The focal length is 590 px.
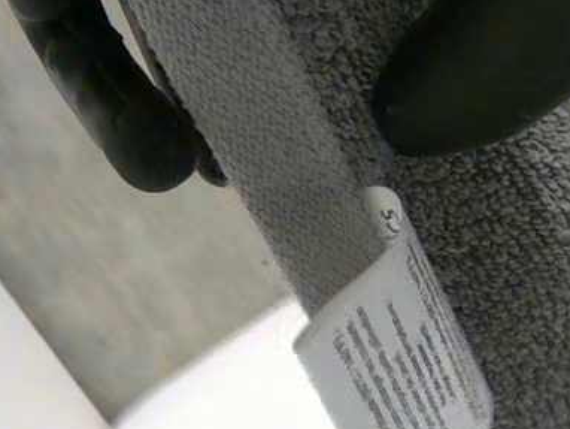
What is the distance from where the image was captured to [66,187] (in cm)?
65.1

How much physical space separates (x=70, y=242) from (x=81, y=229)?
19mm

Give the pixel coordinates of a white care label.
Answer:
[405, 390]

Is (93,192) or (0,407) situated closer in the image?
(0,407)

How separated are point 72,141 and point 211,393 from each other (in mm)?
306

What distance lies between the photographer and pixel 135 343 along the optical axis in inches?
26.84

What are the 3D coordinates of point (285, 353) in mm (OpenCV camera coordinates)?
(1, 133, 569)

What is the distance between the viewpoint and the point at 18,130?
25.10 inches

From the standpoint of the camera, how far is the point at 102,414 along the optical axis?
672 mm

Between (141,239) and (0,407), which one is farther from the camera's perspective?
(141,239)

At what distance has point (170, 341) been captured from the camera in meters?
0.687

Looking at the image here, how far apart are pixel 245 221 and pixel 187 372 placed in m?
0.180

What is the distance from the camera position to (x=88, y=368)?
0.676m

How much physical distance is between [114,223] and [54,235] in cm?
6.4

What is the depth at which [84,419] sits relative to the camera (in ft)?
2.069

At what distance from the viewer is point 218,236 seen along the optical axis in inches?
26.76

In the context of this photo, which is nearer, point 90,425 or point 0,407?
point 0,407

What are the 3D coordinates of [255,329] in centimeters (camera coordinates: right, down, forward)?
(-3.2, 12.9, 67.0)
